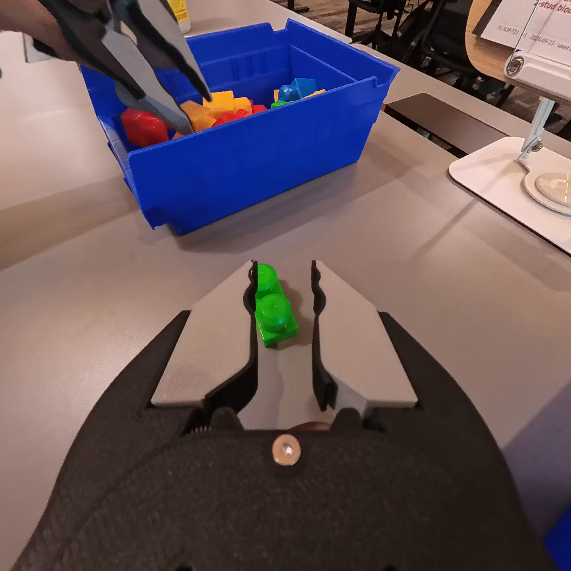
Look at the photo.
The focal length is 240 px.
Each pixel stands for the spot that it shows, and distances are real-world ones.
Q: Distance from the spot at pixel column 460, row 334 to the spot at pixel column 405, row 181?
A: 20.9 cm
Q: the depth at the spot at pixel column 405, row 181?
A: 31.6 cm
Q: Estimate how far from the lens the spot at pixel column 292, row 189 is.
A: 31.0 cm
Q: Is the spot at pixel column 518, row 151 nearer to the camera than the spot at pixel column 4, row 263, or the other way round?
A: the spot at pixel column 4, row 263
